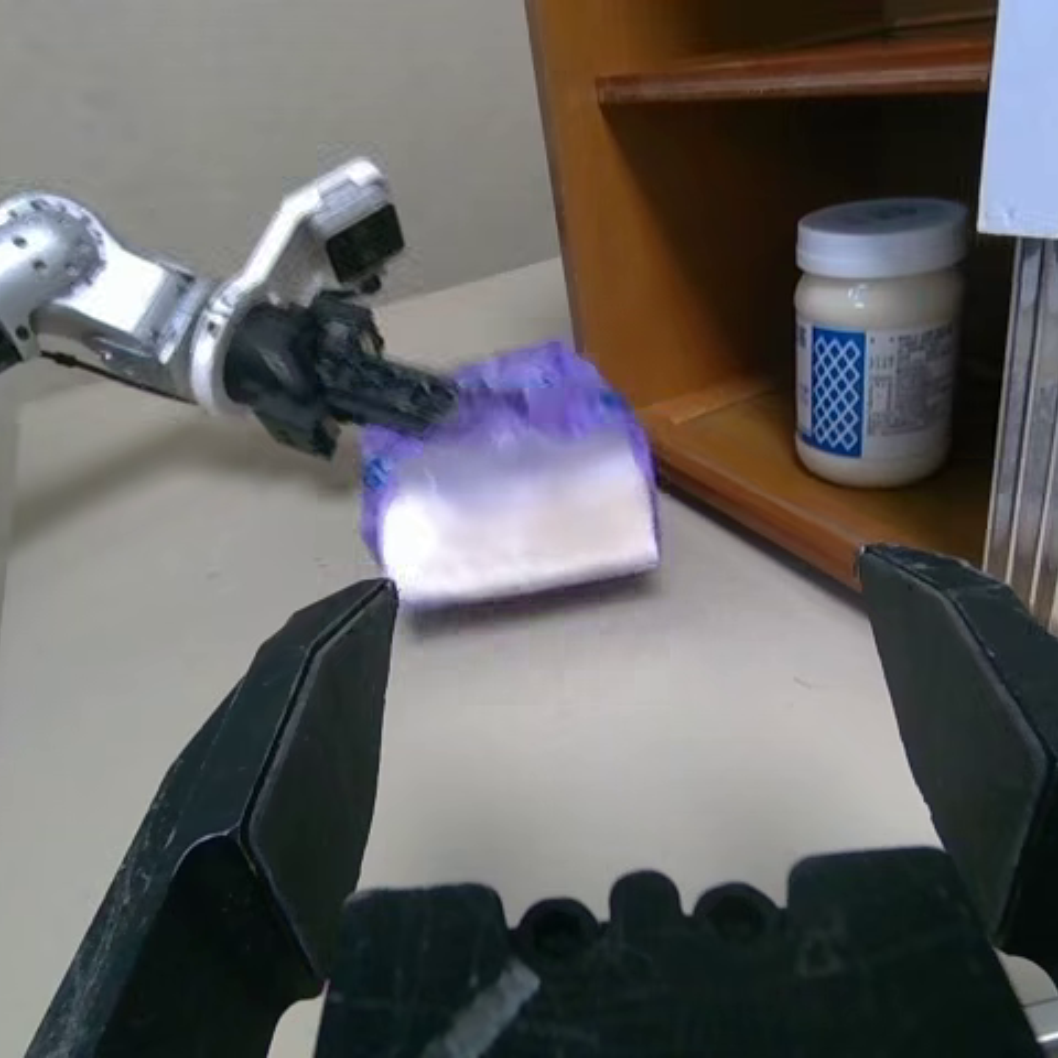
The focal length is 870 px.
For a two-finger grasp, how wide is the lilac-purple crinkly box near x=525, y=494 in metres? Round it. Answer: 0.09 metres.
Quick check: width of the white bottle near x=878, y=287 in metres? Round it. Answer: 0.05 metres.
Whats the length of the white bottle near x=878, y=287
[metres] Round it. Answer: 0.09 metres.
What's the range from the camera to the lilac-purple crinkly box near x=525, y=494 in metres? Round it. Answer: 0.27 metres.
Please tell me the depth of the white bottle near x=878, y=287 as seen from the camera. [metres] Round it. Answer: 0.26 metres.
